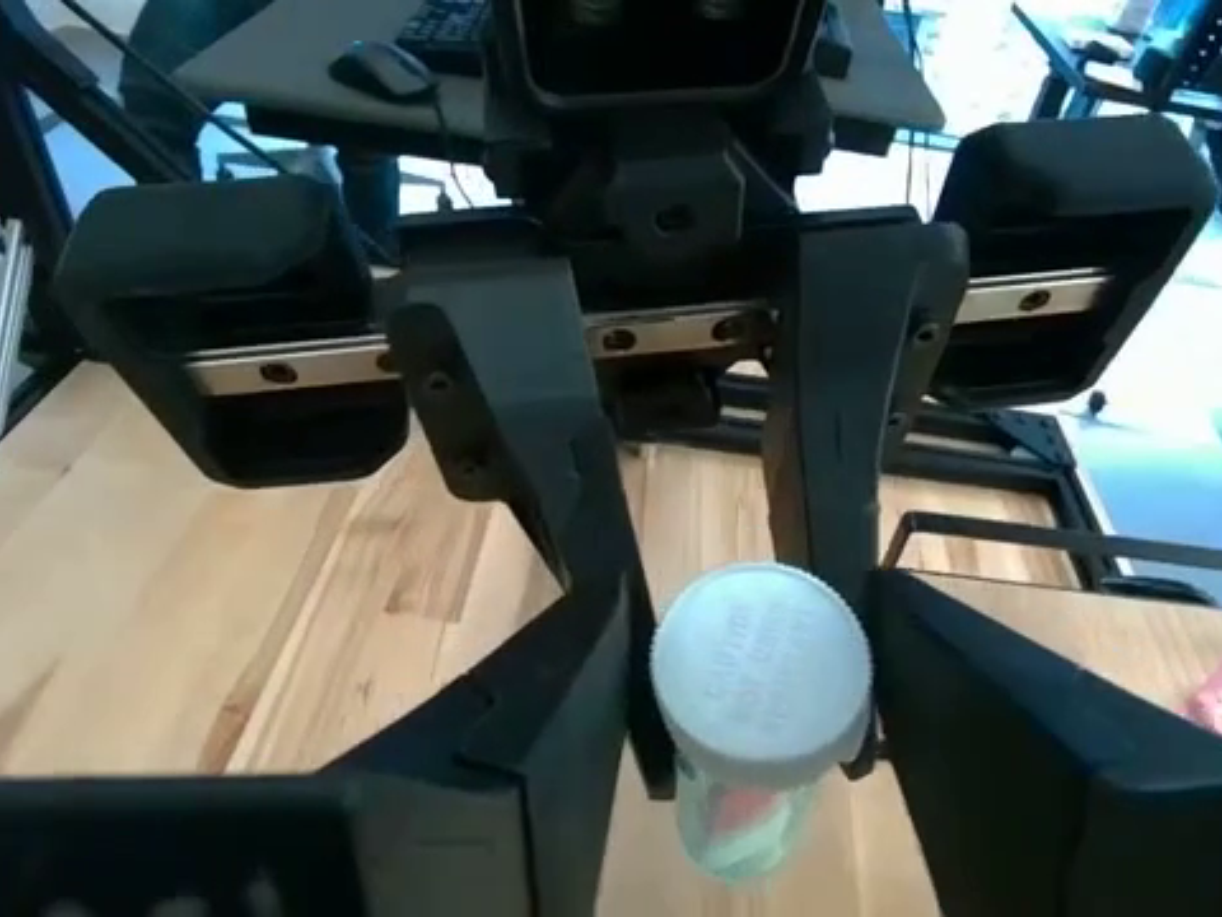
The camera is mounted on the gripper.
Measure the width of the white cap at <762, 671> from the image.
Answer: That'd be about 0.025 m.
